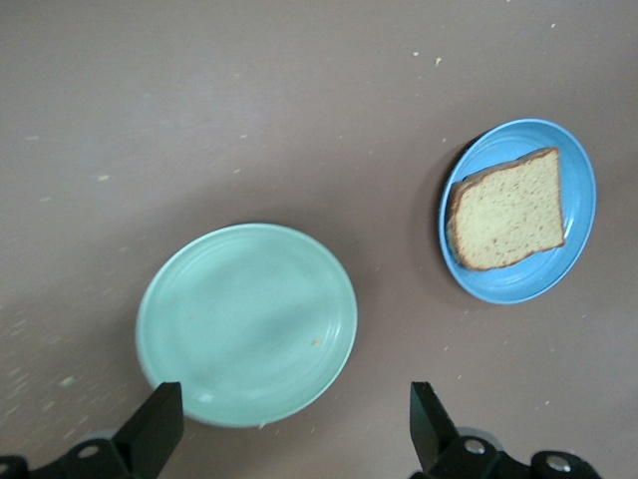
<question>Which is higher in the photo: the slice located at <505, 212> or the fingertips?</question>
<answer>the slice located at <505, 212></answer>
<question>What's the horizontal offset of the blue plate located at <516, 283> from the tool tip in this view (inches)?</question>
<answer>right by 9.3 inches</answer>
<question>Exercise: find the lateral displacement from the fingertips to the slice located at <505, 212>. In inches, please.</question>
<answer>right by 8.0 inches</answer>
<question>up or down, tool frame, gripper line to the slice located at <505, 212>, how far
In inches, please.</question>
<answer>up by 2.9 inches</answer>
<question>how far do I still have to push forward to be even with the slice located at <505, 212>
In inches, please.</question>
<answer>approx. 9.9 inches</answer>
